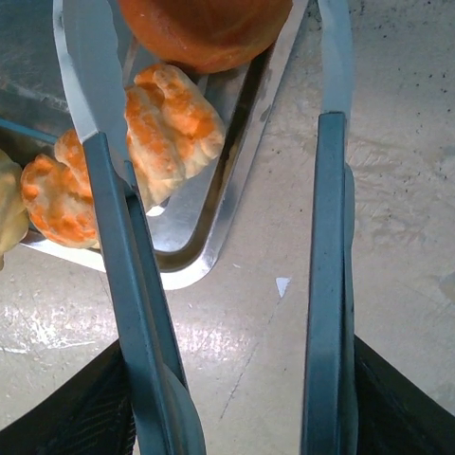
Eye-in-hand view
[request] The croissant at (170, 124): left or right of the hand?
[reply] left
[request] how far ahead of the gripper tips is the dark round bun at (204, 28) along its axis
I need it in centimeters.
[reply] 12.5
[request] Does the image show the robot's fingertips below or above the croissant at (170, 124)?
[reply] below
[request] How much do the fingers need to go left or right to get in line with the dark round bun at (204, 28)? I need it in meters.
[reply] left: 0.016
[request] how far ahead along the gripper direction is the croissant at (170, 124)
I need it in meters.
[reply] 0.116
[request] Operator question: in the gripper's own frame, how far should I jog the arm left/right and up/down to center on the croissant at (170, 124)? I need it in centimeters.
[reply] left: 3.3, up: 3.2
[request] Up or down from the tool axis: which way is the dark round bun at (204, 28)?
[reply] up
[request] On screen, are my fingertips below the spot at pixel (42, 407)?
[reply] no
